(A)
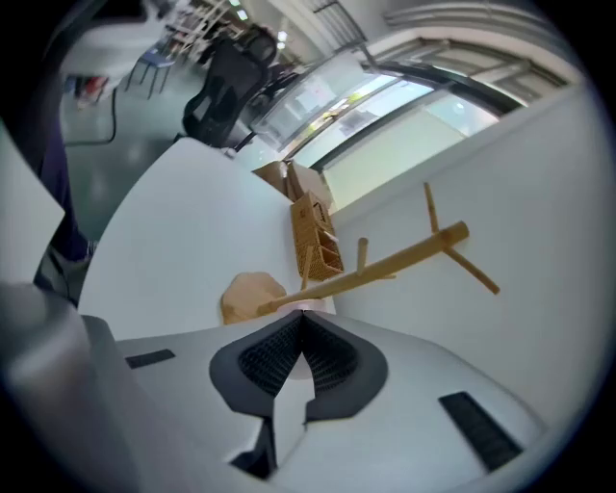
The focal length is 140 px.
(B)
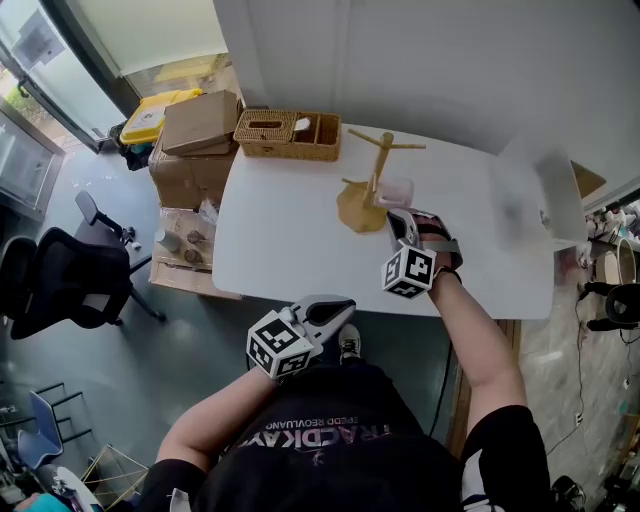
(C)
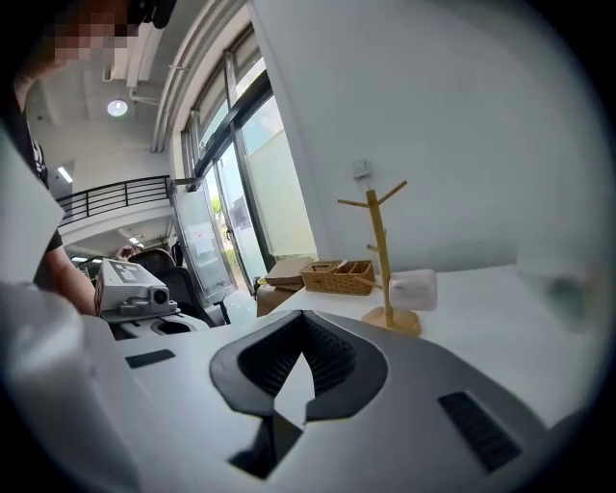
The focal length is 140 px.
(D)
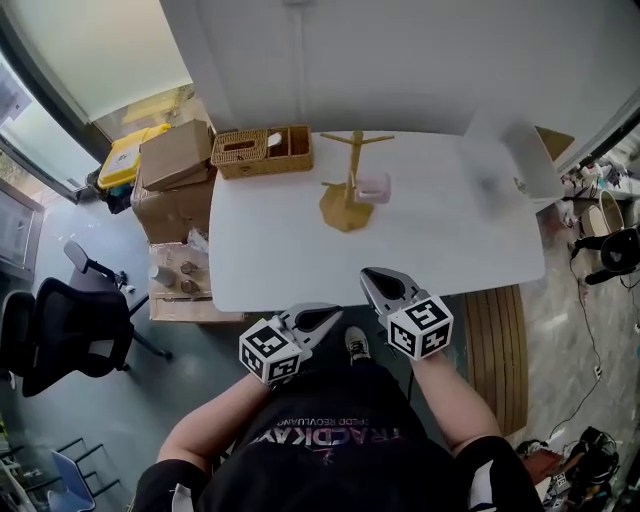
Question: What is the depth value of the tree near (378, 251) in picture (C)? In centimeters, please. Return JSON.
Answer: {"value_cm": 28.6}

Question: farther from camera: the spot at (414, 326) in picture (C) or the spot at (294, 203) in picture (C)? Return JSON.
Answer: {"value": "spot at (294, 203) in picture (C)"}

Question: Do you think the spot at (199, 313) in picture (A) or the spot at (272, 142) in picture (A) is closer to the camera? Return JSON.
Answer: {"value": "spot at (199, 313) in picture (A)"}

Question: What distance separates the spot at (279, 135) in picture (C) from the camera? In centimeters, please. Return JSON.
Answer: {"value_cm": 120.1}

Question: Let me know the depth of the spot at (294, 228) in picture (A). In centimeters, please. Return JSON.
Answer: {"value_cm": 50.4}

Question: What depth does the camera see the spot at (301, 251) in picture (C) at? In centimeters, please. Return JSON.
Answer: {"value_cm": 142.9}

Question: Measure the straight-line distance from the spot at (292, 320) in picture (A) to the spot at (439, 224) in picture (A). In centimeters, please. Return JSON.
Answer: {"value_cm": 64.3}

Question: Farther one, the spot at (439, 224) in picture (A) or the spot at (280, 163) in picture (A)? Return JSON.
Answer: {"value": "spot at (280, 163) in picture (A)"}

